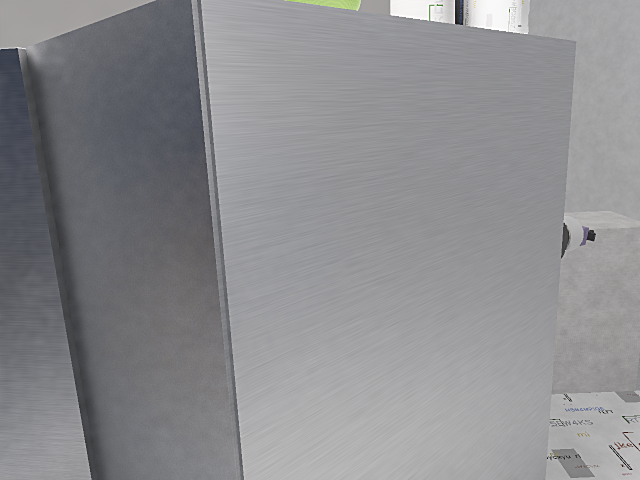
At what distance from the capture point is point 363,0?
3.985 metres

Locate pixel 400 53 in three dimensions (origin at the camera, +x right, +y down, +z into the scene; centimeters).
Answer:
(5.8, -13.4, 38.0)

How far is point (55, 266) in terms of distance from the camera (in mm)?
489

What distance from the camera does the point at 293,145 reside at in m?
0.322

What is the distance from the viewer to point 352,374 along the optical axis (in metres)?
0.395

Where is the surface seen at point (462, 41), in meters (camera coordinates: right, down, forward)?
(0.117, -0.163, 0.433)

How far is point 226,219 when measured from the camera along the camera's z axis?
0.969 ft

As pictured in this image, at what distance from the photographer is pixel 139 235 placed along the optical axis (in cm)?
36.4

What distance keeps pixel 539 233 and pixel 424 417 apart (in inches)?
10.09

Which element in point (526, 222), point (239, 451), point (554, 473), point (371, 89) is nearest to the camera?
point (239, 451)

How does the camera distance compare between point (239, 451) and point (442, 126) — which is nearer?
point (239, 451)

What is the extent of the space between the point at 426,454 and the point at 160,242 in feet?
1.044

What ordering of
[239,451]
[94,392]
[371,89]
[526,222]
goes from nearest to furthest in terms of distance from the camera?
[239,451] → [371,89] → [94,392] → [526,222]

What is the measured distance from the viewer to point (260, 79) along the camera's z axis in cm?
29.8

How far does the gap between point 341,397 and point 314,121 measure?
7.89 inches

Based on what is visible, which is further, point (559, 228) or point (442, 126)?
point (559, 228)

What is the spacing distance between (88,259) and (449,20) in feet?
1.320

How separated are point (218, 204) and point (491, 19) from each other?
39.7 centimetres

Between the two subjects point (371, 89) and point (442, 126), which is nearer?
point (371, 89)

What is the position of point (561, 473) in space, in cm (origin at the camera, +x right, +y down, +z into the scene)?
(41.0, 39.7, 89.7)

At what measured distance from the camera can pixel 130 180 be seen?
357 mm

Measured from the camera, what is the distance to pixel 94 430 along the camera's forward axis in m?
0.531

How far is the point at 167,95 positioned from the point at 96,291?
8.61 inches
